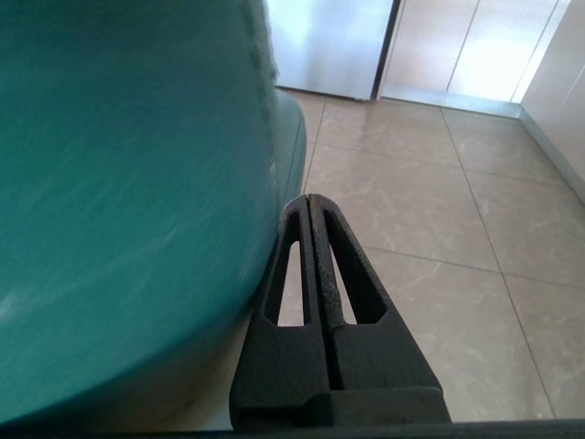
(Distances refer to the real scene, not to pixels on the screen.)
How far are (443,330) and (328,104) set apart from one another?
1332mm

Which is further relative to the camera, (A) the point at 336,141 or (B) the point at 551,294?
(A) the point at 336,141

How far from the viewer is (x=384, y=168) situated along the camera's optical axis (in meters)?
1.55

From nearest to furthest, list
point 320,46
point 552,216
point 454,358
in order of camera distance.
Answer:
point 454,358 < point 552,216 < point 320,46

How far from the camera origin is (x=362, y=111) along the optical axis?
195.8 centimetres

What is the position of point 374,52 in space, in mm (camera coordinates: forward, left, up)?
(1891, -391, 798)

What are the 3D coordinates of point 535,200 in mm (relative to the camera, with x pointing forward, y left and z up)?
(1477, -896, 69)

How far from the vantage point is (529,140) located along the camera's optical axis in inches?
74.30

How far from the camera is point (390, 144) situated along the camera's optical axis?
171.5 cm

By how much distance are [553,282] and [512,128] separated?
1.09 metres

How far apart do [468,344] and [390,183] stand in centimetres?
68.5

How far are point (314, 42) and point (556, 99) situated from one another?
1094 mm

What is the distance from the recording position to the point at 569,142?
62.08 inches

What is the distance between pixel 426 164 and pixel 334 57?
734 mm

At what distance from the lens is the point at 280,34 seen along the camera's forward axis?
6.157ft

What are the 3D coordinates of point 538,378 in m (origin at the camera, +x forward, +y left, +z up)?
(0.891, -0.547, -0.353)

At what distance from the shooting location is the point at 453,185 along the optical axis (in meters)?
1.50

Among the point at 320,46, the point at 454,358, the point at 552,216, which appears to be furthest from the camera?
the point at 320,46

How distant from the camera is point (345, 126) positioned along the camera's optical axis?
180.0 centimetres

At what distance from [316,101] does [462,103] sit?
0.77 meters

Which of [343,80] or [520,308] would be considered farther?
[343,80]

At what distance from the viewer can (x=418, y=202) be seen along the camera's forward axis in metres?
1.39
